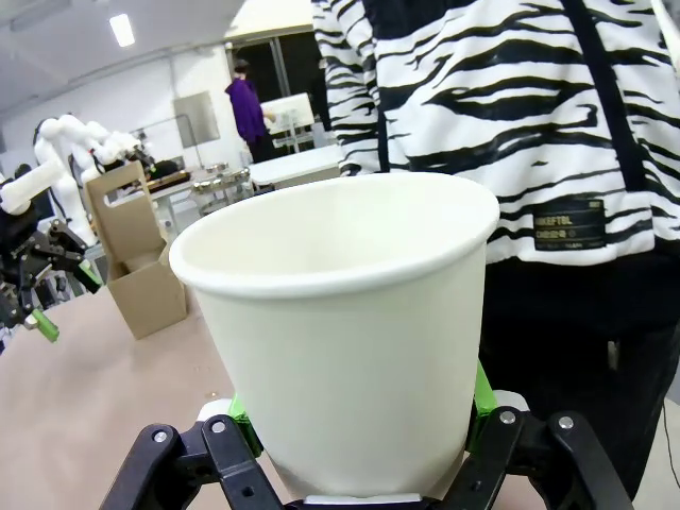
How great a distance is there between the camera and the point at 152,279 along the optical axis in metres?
0.45

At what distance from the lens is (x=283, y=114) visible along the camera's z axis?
15.452ft

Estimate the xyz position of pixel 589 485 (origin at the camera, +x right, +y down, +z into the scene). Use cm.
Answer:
(5.3, 4.8, 6.2)

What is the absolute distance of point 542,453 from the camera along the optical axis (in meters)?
0.08

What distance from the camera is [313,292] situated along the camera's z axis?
62 millimetres

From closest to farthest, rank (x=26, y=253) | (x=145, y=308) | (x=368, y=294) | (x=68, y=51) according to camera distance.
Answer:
(x=368, y=294)
(x=26, y=253)
(x=145, y=308)
(x=68, y=51)

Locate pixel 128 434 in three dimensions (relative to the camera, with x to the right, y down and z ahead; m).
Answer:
(-0.206, 0.163, 0.301)

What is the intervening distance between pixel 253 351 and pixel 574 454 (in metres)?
0.08

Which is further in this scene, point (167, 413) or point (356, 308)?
point (167, 413)

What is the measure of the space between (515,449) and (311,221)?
98 millimetres

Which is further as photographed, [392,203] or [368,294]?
[392,203]

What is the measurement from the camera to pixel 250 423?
0.10 meters

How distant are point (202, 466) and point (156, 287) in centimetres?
42.4

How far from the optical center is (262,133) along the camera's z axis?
4385mm

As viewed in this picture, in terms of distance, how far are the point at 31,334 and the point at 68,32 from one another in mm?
3908

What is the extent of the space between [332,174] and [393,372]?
1505 millimetres

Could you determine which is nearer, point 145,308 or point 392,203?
point 392,203

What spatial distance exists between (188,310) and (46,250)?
227 mm

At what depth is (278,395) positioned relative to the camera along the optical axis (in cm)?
7.8

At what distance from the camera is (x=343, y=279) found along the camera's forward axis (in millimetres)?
62

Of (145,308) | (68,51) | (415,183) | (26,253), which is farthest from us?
(68,51)

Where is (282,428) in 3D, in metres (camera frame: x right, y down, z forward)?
(-0.015, 0.039, 0.084)

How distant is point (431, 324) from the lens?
7.1 cm
